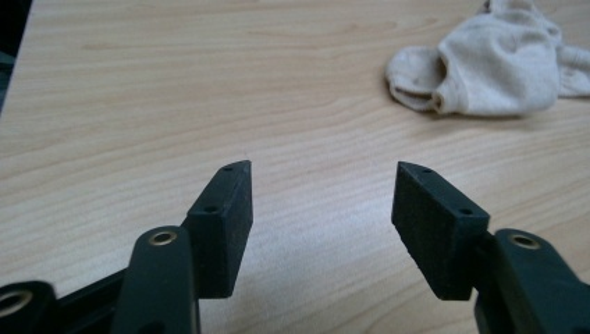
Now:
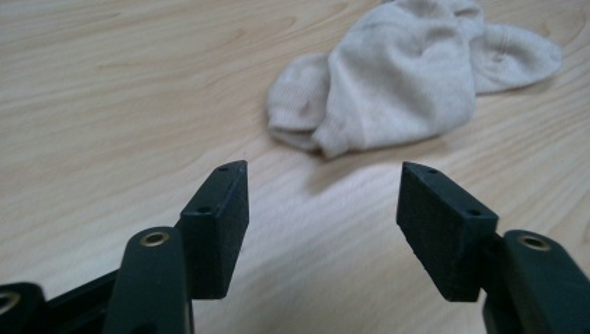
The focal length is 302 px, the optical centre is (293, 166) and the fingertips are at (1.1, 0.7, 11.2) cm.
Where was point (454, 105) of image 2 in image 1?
[542, 90]
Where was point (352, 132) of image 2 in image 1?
[462, 96]
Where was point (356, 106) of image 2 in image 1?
[463, 81]
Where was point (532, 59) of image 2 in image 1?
out of view
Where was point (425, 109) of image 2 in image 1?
[517, 90]
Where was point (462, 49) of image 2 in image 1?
[550, 51]
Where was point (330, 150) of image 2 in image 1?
[447, 105]
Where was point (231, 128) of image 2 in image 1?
[356, 87]
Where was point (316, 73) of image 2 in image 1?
[423, 58]
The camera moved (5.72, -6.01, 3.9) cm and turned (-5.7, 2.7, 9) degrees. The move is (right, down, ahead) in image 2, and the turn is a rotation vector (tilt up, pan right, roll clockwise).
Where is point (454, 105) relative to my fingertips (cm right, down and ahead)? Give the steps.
In image 1: (542, 90)
Lens distortion: small
Corrected for the turn = (542, 90) rotated by (5.7, -2.7, -9) degrees = (510, 23)
Parallax in y = 23 − 105 = -82 px
Pixels from centre = 23 − 166 = -143 px
Depth = (focal length × move down − pixels from centre × move ahead) ÷ parallax = (302 × (-6.01) − (-143) × 3.9) ÷ (-82) = (-1815.02 − (-557.7)) ÷ (-82) = -1257.32 ÷ (-82) = 15.3 cm
Right of the camera = (x − centre x) × depth ÷ focal length = (454 − 293) × 15.3 ÷ 302 = 8.2 cm
Down from the camera = (y − centre y) × depth ÷ focal length = (105 − 166) × 15.3 ÷ 302 = -3.1 cm
From the fingertips = (right, down, depth) − fingertips = (8.2, -3.1, 15.3) − (1.1, 0.7, 11.2) = (7.1, -3.8, 4.1) cm
Between the fingers? no
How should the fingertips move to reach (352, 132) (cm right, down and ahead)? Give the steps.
In image 1: (462, 96)
Lens distortion: small
Corrected for the turn = (462, 96) rotated by (5.7, -2.7, -9) degrees = (434, 41)
Parallax in y = 41 − 132 = -91 px
Pixels from centre = 41 − 166 = -125 px
Depth = (focal length × move down − pixels from centre × move ahead) ÷ parallax = (302 × (-6.01) − (-125) × 3.9) ÷ (-91) = (-1815.02 − (-487.5)) ÷ (-91) = -1327.52 ÷ (-91) = 14.6 cm
Right of the camera = (x − centre x) × depth ÷ focal length = (352 − 293) × 14.6 ÷ 302 = 2.9 cm
Down from the camera = (y − centre y) × depth ÷ focal length = (132 − 166) × 14.6 ÷ 302 = -1.6 cm
From the fingertips = (right, down, depth) − fingertips = (2.9, -1.6, 14.6) − (1.1, 0.7, 11.2) = (1.8, -2.3, 3.4) cm
Between the fingers? no
